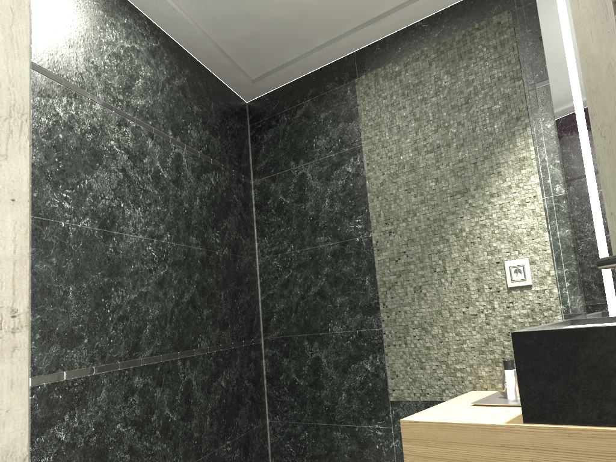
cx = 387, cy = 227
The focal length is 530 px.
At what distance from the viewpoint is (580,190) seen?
238cm

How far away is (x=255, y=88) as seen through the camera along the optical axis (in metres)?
3.68

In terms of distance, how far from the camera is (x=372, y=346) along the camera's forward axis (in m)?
3.07

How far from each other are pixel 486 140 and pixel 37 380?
217cm

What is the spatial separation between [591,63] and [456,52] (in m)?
1.81

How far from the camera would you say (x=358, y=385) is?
3.11m

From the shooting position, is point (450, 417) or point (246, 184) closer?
point (450, 417)

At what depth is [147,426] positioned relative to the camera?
91.0 inches

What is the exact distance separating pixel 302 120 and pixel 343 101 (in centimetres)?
36

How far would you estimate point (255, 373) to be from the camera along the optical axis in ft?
11.3

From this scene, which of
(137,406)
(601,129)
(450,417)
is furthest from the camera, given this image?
(137,406)

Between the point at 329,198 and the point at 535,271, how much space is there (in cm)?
141

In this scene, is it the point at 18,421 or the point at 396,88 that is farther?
the point at 396,88

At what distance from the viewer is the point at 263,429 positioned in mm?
3464

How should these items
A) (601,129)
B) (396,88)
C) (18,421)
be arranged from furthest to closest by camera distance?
1. (396,88)
2. (601,129)
3. (18,421)

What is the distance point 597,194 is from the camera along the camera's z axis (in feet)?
7.66

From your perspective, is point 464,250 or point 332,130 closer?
point 464,250

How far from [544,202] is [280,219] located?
6.05 ft

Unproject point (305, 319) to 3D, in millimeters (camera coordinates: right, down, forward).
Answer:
(-528, 596, 3402)

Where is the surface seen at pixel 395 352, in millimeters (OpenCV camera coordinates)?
(48, 710, 2967)

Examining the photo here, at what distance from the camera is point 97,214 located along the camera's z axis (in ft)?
7.11

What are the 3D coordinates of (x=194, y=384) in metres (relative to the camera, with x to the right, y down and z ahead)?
(-1.00, 0.81, 2.72)

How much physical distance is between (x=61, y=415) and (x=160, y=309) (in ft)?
2.35
